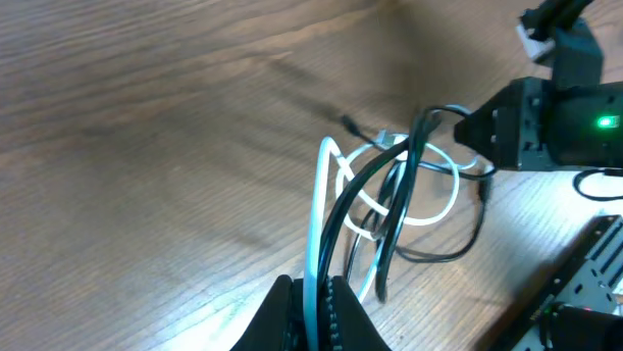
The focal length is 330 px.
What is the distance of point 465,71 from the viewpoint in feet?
1.408

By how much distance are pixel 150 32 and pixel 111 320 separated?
25.2 centimetres

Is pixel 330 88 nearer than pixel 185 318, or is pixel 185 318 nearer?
pixel 185 318

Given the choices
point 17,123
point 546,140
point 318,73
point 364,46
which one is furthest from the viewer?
point 364,46

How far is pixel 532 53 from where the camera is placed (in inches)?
10.18

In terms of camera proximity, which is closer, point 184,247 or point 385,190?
point 184,247

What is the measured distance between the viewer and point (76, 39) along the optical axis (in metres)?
0.286

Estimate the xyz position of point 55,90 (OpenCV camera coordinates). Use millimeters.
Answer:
(-212, -71, 274)

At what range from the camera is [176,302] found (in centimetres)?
27.4

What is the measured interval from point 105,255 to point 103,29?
19.8cm

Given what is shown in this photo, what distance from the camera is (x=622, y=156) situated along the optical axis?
202 mm

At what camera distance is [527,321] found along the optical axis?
0.363m

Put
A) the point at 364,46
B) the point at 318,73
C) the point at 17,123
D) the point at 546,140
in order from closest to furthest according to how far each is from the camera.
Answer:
1. the point at 546,140
2. the point at 17,123
3. the point at 318,73
4. the point at 364,46

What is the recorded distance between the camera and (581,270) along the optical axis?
0.390 meters

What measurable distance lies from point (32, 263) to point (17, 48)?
0.572 feet

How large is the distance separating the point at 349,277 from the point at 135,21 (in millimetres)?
314

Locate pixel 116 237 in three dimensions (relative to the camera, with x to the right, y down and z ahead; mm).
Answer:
(-159, 50, 269)

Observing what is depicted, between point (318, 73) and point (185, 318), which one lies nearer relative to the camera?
point (185, 318)

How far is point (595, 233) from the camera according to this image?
440 millimetres

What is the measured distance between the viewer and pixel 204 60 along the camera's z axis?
1.049 feet

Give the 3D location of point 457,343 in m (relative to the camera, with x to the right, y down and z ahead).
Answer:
(0.157, 0.181, 0.351)

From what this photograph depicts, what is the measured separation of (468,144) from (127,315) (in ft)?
1.075

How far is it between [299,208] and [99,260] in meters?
0.172
